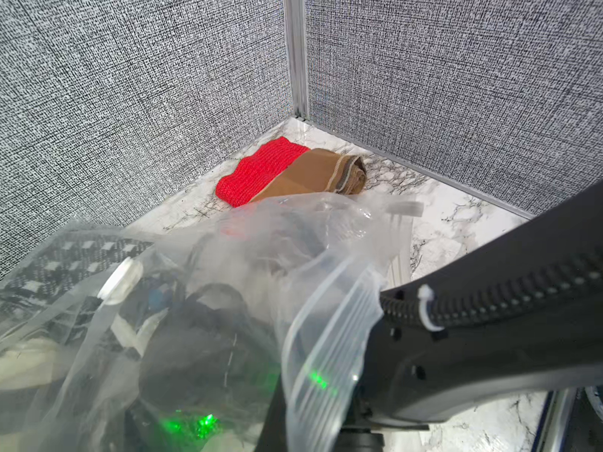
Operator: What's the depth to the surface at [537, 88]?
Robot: 0.434 metres.
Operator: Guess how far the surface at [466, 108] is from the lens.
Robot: 0.514 metres.
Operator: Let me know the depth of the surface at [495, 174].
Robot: 0.546 metres.
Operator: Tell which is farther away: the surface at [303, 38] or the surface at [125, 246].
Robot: The surface at [303, 38].
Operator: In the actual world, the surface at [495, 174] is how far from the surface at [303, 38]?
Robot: 0.535 metres.
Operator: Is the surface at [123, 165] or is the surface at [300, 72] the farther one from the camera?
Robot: The surface at [300, 72].
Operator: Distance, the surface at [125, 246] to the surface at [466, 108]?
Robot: 0.707 metres.
